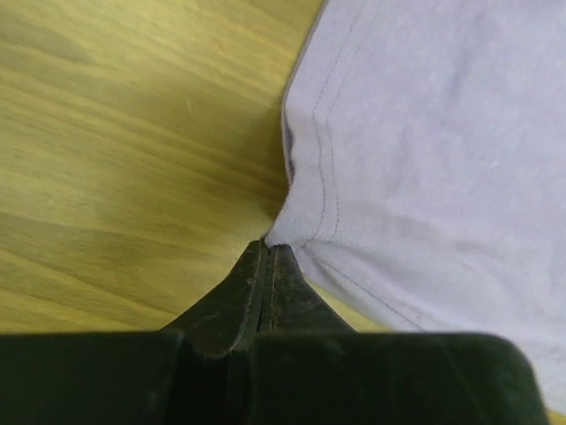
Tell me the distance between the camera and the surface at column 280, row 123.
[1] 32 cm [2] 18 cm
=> 2
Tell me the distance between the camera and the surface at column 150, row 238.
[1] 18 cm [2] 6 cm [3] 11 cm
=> 1
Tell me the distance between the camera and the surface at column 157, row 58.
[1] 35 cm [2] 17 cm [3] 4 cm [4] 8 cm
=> 2
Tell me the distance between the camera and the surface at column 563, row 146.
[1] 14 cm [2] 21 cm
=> 2
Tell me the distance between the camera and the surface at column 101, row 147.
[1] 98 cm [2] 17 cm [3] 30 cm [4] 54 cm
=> 2
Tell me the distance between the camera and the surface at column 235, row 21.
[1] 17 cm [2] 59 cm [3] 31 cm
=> 1
